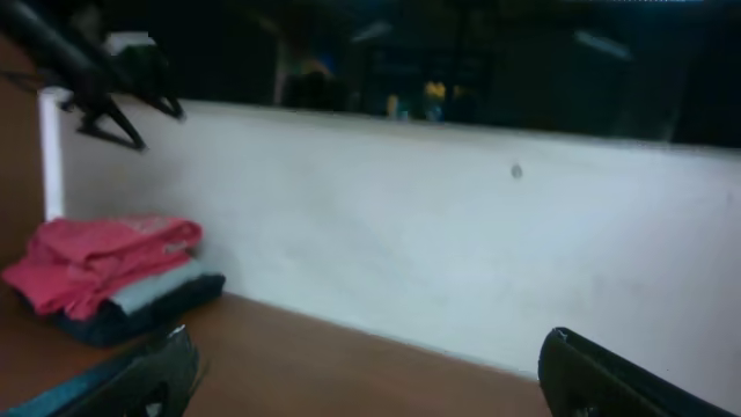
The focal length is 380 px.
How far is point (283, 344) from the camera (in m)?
0.629
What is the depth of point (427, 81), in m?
0.637
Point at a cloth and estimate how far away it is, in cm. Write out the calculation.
Pixel: (134, 295)
Edge pixels: (119, 305), (199, 261)
Size in pixels = √((199 - 119)² + (305 - 261)²) = 91 px
Real size ≈ 15.9 cm
Distance from the camera = focal length × real size / size in pixels = 380 × 15.9 / 91 = 66.4 cm
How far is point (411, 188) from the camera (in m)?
0.648
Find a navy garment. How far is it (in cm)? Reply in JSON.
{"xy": [111, 328], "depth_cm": 56.8}
